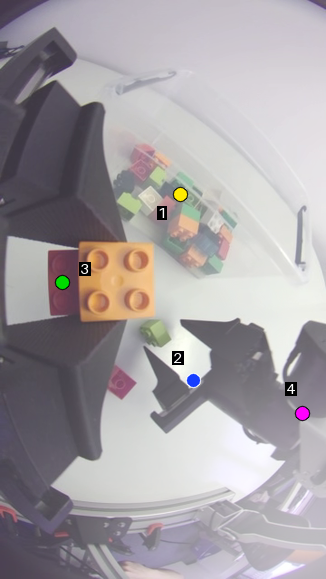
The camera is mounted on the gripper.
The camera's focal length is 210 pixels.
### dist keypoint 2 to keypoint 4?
20.8 centimeters

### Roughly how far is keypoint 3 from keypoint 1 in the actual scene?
14.0 centimeters

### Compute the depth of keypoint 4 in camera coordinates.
12.0 centimeters

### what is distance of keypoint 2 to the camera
30.6 centimeters

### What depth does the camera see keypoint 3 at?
8.6 centimeters

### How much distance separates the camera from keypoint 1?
18.4 centimeters

